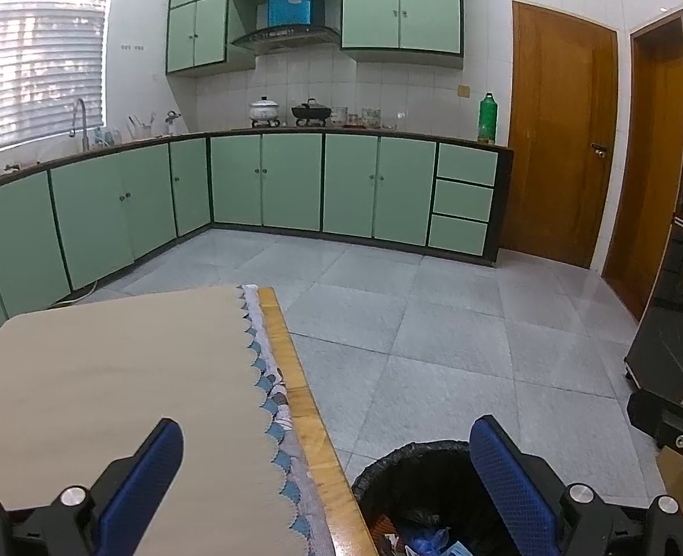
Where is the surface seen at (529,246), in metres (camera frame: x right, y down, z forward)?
(1.472, -0.274, 2.526)

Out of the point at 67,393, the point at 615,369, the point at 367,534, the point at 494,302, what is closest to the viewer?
the point at 367,534

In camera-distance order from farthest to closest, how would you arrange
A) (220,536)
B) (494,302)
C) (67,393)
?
(494,302)
(67,393)
(220,536)

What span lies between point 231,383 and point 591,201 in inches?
112.92

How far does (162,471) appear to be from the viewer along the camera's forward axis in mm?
86

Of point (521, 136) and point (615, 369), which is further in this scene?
point (521, 136)

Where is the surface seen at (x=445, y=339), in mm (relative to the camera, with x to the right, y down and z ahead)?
(428, 243, 1402)

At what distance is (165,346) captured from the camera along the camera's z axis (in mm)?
439

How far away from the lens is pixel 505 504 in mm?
79

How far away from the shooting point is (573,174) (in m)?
2.219

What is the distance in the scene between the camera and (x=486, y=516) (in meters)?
0.506

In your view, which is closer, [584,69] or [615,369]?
[615,369]

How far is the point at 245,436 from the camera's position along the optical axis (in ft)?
1.031

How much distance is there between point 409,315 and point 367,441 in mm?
747

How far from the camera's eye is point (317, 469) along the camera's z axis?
0.978 feet

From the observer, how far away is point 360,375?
117.8 centimetres

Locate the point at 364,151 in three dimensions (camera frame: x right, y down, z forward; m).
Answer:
(0.150, -0.799, 2.154)

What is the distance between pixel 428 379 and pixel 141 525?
119.1 centimetres

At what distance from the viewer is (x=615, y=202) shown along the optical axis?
6.846ft

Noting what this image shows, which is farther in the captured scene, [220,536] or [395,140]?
[395,140]

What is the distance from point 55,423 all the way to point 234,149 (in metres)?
2.431

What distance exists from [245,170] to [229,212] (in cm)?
36.3

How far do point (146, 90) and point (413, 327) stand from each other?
8.711 ft
